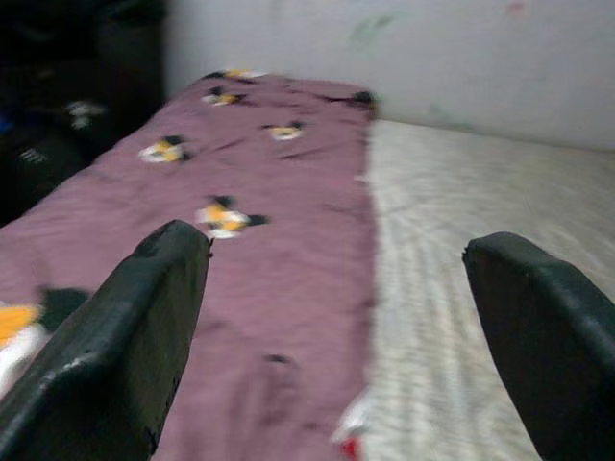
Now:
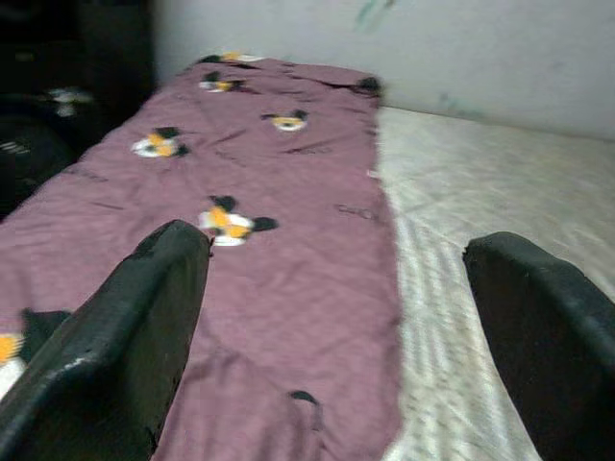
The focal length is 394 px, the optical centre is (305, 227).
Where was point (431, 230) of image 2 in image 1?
[413, 228]
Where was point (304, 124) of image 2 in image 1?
[299, 133]
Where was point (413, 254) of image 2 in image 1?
[393, 249]
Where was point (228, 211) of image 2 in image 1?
[225, 208]
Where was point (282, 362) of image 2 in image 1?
[263, 333]
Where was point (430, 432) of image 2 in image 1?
[392, 395]
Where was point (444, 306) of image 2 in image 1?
[417, 293]
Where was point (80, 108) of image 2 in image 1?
[94, 119]
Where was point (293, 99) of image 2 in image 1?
[291, 111]
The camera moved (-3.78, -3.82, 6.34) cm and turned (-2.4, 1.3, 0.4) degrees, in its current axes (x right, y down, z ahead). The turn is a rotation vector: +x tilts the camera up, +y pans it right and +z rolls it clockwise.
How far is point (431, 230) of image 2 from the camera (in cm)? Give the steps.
In image 1: (413, 228)
Lens distortion: small
Corrected for the turn = (413, 228) rotated by (2.4, -1.3, -0.4) degrees = (403, 211)
Shift in x = 403 - 431 = -28 px
Pixels from centre = 403 - 305 = 98 px
Depth = (focal length * move right - pixels from centre * move ahead) / shift = (394 * (-3.78) - 98 * 6.34) / (-28) = (-1489.32 - 621.32) / (-28) = -2110.64 / (-28) = 75.4 cm
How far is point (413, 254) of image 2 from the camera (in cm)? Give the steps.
In image 1: (393, 249)
Lens distortion: small
Corrected for the turn = (393, 249) rotated by (2.4, -1.3, -0.4) degrees = (384, 232)
Shift in x = 384 - 413 = -29 px
Pixels from centre = 384 - 305 = 79 px
Depth = (focal length * move right - pixels from centre * move ahead) / shift = (394 * (-3.78) - 79 * 6.34) / (-29) = (-1489.32 - 500.86) / (-29) = -1990.18 / (-29) = 68.6 cm
